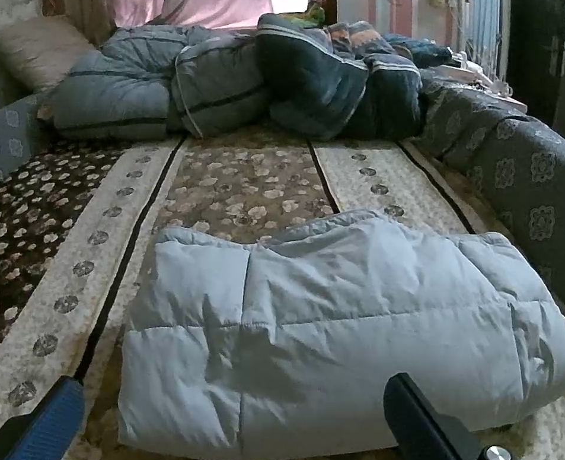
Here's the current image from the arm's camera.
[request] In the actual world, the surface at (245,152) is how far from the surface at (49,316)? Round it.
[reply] Around 0.72 m, point to point.
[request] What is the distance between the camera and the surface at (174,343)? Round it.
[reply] Its depth is about 0.33 m.
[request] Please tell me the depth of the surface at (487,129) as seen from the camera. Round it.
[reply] I'd say 0.82 m.
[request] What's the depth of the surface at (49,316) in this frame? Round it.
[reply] Roughly 0.50 m from the viewpoint.
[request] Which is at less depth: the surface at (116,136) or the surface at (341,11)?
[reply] The surface at (116,136), I think.
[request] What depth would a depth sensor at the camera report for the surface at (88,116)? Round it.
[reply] Roughly 1.12 m.
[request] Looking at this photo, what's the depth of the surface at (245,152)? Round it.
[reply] Roughly 1.06 m.
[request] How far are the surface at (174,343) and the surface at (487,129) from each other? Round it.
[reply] About 0.89 m, straight-line.
